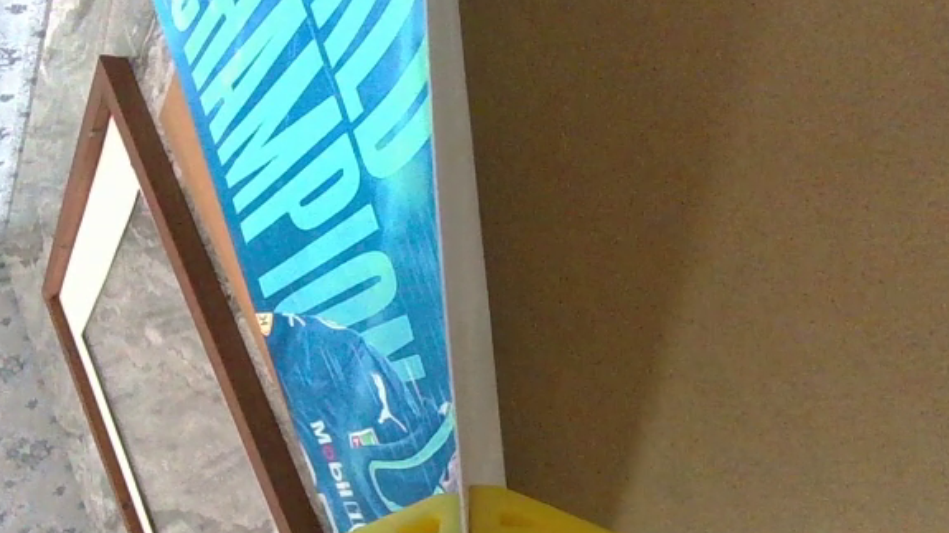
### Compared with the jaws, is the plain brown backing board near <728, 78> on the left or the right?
Right.

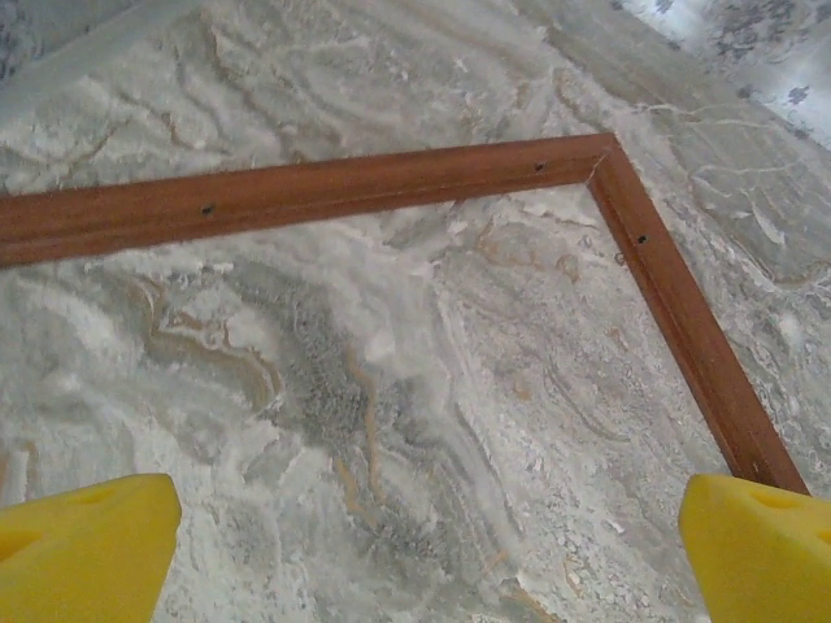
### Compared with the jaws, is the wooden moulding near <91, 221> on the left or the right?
Left.

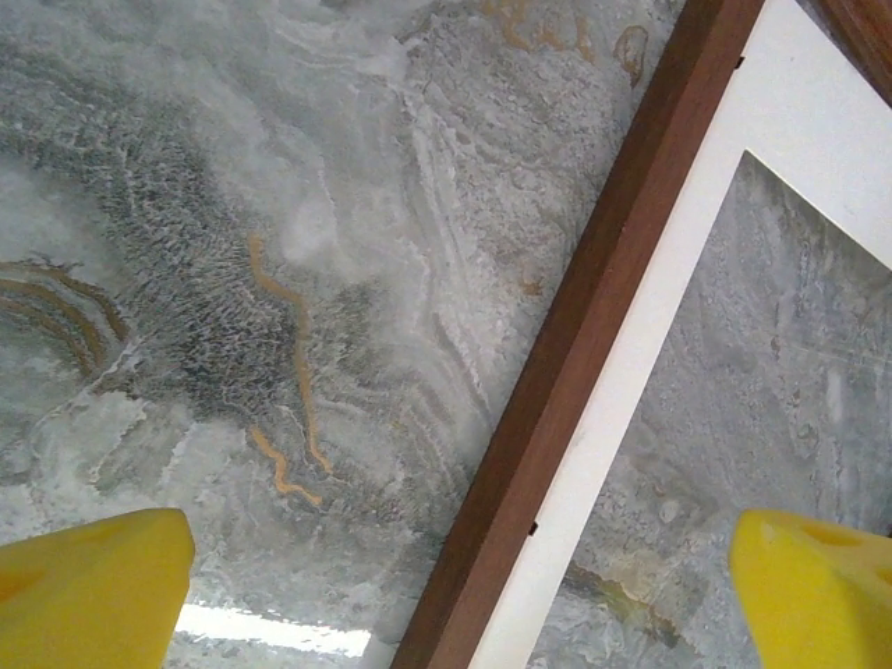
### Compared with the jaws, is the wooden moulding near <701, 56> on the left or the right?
Right.

